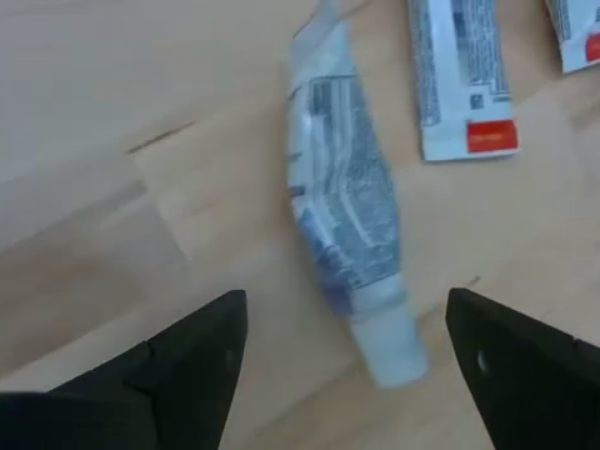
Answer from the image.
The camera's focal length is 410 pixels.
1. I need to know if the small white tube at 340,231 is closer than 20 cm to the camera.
yes
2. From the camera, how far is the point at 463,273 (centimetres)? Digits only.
12.9
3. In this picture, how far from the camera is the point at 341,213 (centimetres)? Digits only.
10.3
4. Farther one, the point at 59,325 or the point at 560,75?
point at 560,75
